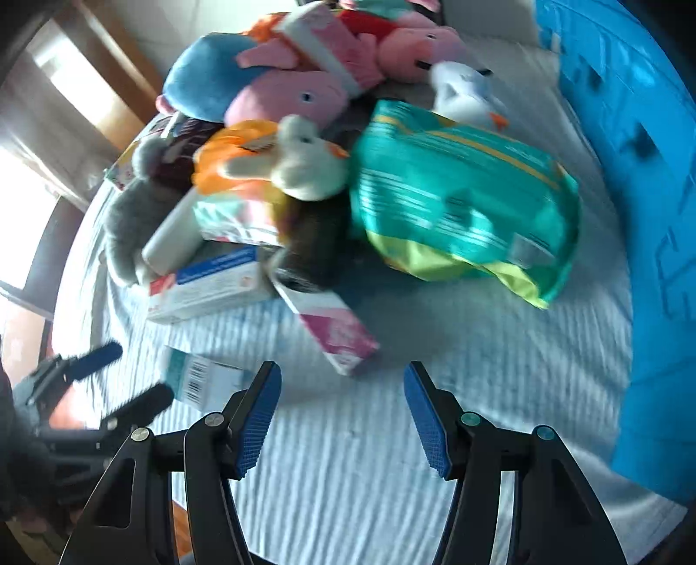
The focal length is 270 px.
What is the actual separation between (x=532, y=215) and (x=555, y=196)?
0.75 inches

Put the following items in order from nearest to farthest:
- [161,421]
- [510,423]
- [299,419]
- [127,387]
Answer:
[510,423] → [299,419] → [161,421] → [127,387]

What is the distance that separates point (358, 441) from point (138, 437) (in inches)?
4.60

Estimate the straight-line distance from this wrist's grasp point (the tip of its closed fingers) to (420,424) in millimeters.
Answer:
51

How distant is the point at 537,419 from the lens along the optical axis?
0.376 feet

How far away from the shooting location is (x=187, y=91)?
15.4cm

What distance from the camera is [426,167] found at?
0.110m

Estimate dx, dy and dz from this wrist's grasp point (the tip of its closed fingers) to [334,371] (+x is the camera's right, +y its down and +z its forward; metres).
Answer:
(-0.007, 0.009, 0.029)

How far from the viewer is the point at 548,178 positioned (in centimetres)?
9.6

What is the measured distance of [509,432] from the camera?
6.7 centimetres

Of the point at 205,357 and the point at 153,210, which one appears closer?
the point at 205,357

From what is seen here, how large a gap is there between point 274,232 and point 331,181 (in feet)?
0.152

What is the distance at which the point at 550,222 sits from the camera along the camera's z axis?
0.322ft

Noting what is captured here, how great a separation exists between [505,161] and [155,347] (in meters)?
0.297

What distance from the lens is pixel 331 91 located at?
185 millimetres

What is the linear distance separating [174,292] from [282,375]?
0.116 meters

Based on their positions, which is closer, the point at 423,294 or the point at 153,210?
the point at 423,294

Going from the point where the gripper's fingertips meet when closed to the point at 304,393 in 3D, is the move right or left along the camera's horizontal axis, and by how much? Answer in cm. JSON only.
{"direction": "left", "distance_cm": 2.6}

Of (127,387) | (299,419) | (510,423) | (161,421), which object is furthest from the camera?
(127,387)

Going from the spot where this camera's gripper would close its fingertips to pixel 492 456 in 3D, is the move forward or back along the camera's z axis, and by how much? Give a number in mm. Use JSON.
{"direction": "back", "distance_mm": 74}

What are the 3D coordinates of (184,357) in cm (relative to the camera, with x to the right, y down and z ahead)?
(-11.6, 4.5, 16.8)

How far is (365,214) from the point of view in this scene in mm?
133

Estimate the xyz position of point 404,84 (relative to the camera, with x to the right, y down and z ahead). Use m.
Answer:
(0.066, -0.230, 0.220)

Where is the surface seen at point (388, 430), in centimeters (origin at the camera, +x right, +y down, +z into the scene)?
(2.5, 7.7, 13.8)

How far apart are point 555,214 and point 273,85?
219 millimetres

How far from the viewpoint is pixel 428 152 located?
108mm
